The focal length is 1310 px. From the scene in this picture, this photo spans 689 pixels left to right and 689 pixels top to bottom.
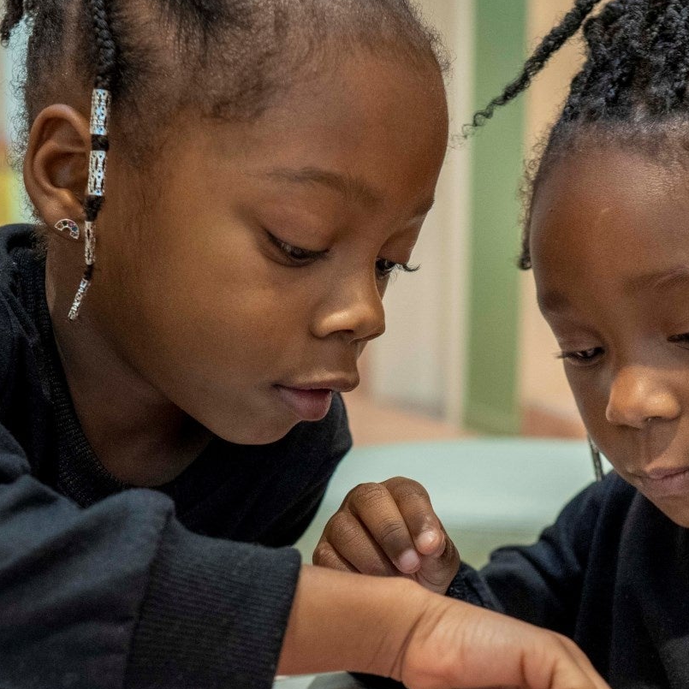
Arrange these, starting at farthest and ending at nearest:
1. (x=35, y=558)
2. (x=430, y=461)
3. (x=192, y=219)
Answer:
1. (x=430, y=461)
2. (x=192, y=219)
3. (x=35, y=558)

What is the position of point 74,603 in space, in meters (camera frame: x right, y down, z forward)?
(-0.11, 0.11, 0.54)

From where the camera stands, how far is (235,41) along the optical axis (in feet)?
2.47

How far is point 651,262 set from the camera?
74 cm

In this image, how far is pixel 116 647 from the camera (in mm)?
535

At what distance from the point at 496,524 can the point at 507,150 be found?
8.34ft

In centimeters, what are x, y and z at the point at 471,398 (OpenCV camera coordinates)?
(41, 18, 426)

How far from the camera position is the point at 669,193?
74 centimetres

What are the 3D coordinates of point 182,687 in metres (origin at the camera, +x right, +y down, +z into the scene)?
(-0.07, 0.14, 0.55)

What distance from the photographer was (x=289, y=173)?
0.72 meters

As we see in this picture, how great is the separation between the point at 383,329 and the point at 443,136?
128 mm

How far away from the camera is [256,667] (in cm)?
55

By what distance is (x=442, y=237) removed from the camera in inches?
186

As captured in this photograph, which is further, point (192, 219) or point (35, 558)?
point (192, 219)

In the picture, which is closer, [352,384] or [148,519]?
[148,519]

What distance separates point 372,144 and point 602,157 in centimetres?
14

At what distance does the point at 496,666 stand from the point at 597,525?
40 centimetres

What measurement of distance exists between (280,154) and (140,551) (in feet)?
0.87

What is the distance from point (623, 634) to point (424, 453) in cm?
82

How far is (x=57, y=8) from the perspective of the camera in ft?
2.74

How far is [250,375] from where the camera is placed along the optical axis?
0.76m

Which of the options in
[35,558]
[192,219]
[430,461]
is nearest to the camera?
[35,558]

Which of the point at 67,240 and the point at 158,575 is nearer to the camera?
the point at 158,575
